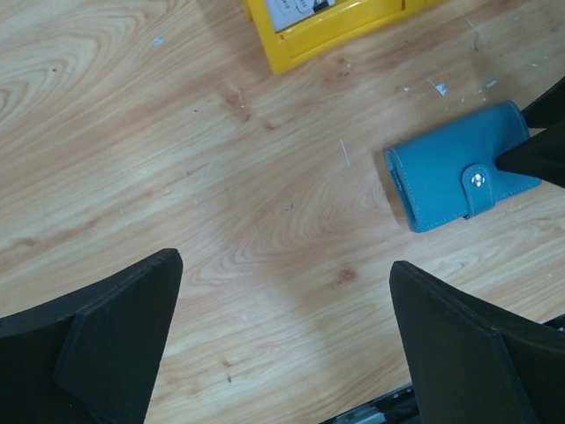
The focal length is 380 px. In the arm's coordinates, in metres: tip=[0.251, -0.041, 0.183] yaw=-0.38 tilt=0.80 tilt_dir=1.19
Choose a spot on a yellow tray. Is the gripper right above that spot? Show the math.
Yellow tray: at (352, 18)
Where the gripper would land: (281, 223)
Gap right in the image ≈ 0.048 m
Gap up in the image ≈ 0.149 m
Image right, in the arm's axes = (cos(yaw), sin(yaw)) = (cos(-0.38), sin(-0.38)) = (0.929, -0.371)
Image up, in the arm's axes = (-sin(yaw), cos(yaw)) = (0.371, 0.929)
Move = gap right · image right + gap up · image up = 0.048 · (0.929, -0.371) + 0.149 · (0.371, 0.929) = (0.100, 0.121) m
Target = tip + move = (0.251, -0.041) + (0.100, 0.121) = (0.351, 0.080) m
Length of the move = √(0.100² + 0.121²) = 0.157 m
Lined up (within 0.02 m)? 0.157 ≥ 0.02, so no
